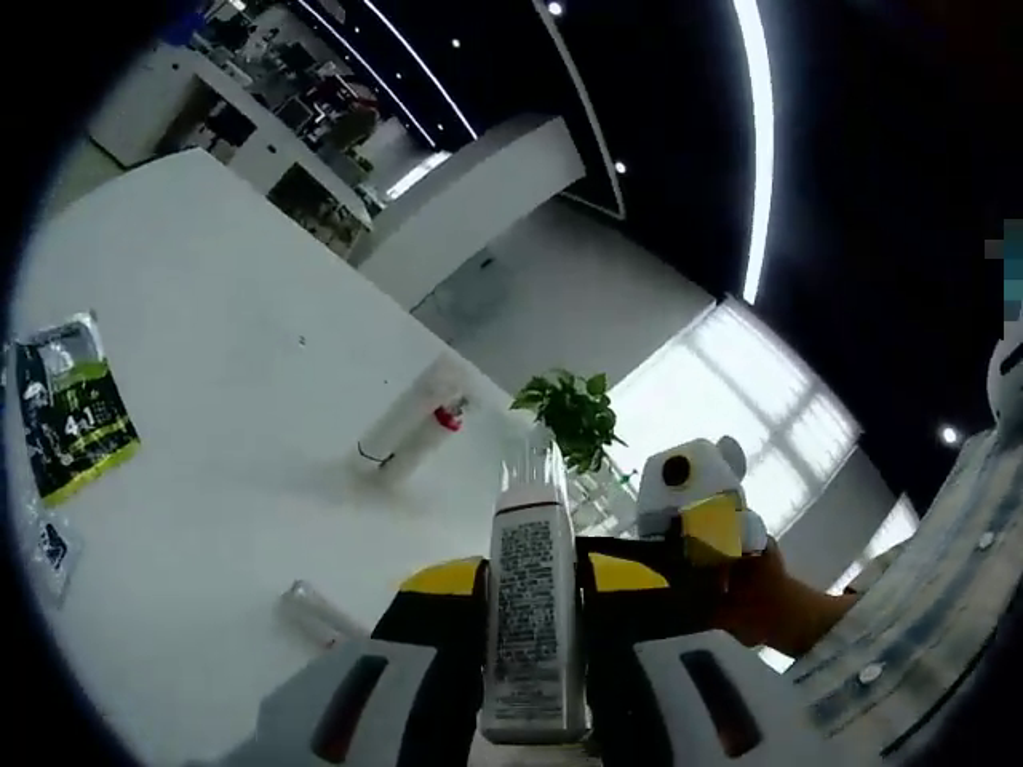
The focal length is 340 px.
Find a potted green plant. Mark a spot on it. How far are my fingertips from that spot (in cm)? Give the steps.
Where the fingertips would meet: at (519, 534), depth ≈ 12.4 cm
Potted green plant: at (569, 403), depth ≈ 105.8 cm
Forward = object depth - fingertip depth = 105.8 - 12.4 = 93.4 cm
Right of the fingertips ≈ 14.0 cm
Down from the fingertips ≈ -5.4 cm
Total distance = sqrt(forward^2 + right^2 + down^2) = sqrt(93.4^2 + 14.0^2 + (-5.4)^2) = 94.6 cm
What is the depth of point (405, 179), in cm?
454.7
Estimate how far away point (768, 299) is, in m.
2.292
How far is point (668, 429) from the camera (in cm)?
238.3
